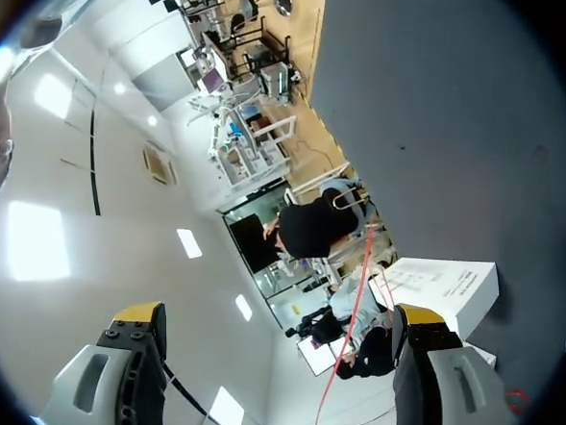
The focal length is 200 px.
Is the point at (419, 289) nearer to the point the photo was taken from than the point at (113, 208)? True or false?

true

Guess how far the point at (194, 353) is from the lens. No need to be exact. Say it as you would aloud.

one hundred ninety-one centimetres

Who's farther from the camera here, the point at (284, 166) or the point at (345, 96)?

the point at (284, 166)

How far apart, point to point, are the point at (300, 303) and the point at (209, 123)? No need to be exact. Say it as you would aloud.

five hundred seventy-seven centimetres

